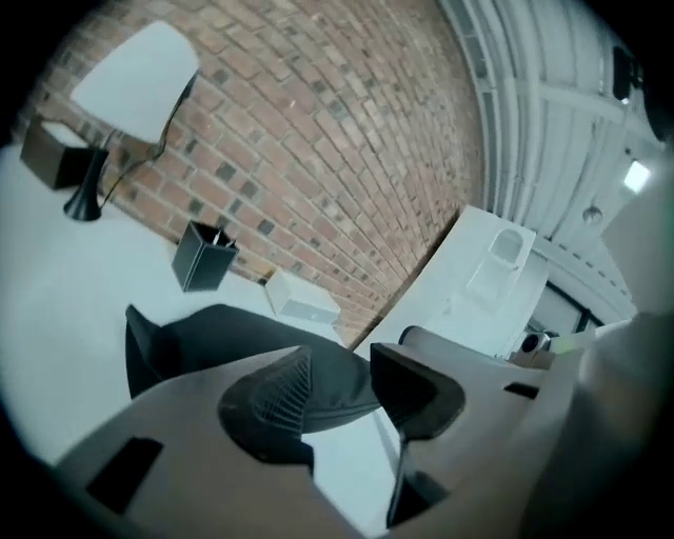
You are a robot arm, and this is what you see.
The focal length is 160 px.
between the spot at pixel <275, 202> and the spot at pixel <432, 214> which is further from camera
The spot at pixel <432, 214>
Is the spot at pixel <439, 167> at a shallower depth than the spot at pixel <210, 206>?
No
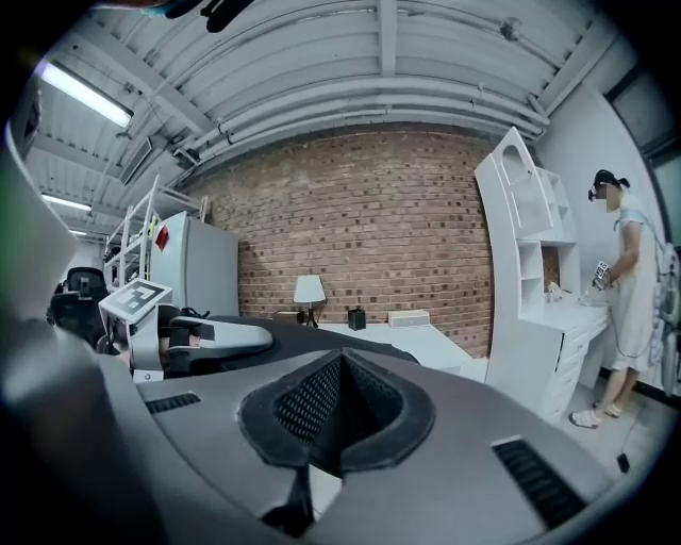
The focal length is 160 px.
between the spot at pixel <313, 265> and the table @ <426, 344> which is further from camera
The spot at pixel <313, 265>
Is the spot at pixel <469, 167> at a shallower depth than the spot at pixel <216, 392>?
No
